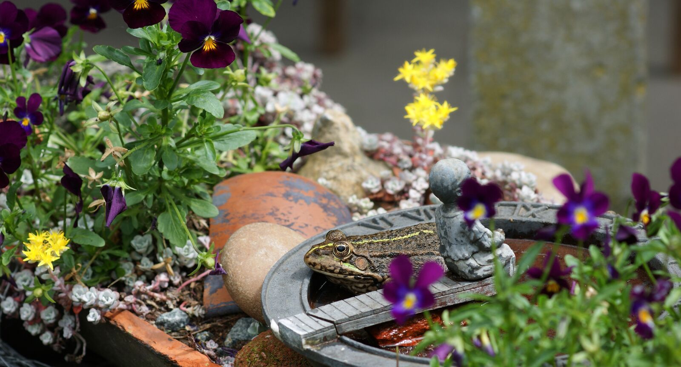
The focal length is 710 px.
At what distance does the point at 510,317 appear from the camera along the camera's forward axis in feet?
4.05

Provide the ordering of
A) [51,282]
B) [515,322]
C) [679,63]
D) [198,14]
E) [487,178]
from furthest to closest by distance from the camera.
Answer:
[679,63] > [487,178] > [51,282] > [198,14] > [515,322]

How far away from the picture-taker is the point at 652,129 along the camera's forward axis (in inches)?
267

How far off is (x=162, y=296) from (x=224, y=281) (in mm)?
320

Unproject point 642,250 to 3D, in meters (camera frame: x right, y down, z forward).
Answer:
(0.57, 0.13, 1.33)

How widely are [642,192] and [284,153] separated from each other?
5.71ft

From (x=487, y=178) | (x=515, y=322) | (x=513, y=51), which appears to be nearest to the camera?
(x=515, y=322)

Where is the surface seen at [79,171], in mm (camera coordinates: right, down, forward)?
(-800, -37, 2172)

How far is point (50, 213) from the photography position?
2.26 metres

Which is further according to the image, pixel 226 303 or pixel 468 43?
pixel 468 43

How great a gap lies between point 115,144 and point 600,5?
3118mm

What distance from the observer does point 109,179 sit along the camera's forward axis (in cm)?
187

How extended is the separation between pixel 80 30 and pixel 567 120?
304 centimetres

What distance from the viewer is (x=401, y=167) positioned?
9.43ft

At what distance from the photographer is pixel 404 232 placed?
194cm

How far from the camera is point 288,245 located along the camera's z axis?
7.24ft

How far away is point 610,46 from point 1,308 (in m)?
3.61

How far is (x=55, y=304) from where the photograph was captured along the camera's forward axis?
2.38 m

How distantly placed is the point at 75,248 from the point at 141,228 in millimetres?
223

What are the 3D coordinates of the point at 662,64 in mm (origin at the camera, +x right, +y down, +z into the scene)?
(3674, -1362, 8094)

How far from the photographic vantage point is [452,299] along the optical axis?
5.62 ft

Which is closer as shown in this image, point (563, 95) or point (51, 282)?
point (51, 282)

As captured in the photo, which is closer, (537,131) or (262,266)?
(262,266)
